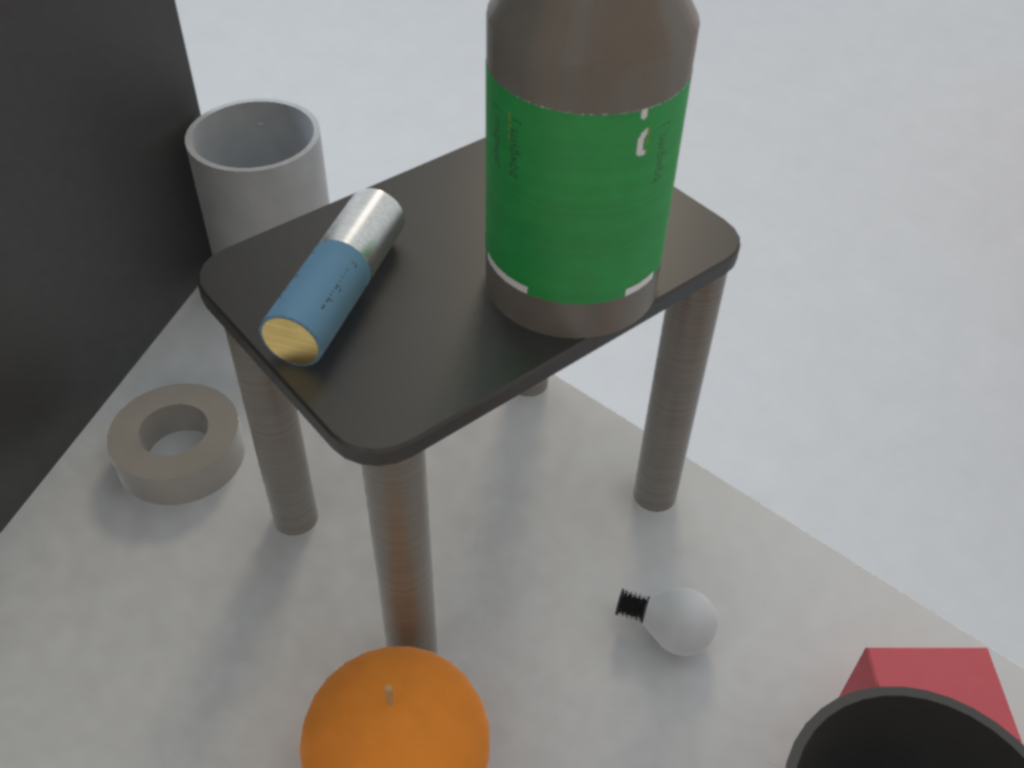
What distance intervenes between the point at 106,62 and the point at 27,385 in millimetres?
148

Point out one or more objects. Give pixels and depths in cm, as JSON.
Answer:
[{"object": "bulb", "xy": [673, 618], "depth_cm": 40.4}, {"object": "battery", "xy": [332, 278], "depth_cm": 32.2}]

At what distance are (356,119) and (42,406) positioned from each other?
162.7cm

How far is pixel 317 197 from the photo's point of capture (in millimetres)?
533

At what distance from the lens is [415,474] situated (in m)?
0.316

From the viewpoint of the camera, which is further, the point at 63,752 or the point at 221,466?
the point at 221,466

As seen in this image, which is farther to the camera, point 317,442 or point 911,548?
point 911,548

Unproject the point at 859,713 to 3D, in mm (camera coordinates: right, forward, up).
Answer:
(104, 305, -99)

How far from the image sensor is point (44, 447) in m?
0.471

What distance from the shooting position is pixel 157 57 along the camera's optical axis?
1.598 ft

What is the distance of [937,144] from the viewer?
1.980 meters

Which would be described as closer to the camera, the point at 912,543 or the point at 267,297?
the point at 267,297

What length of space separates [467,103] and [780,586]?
1.745 m

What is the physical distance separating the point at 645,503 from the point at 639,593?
0.046 meters

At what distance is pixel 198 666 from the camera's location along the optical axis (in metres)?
0.412

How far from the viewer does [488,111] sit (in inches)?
11.74

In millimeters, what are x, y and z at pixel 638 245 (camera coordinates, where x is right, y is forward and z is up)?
(39, 313, 43)

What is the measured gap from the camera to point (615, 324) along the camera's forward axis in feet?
1.094
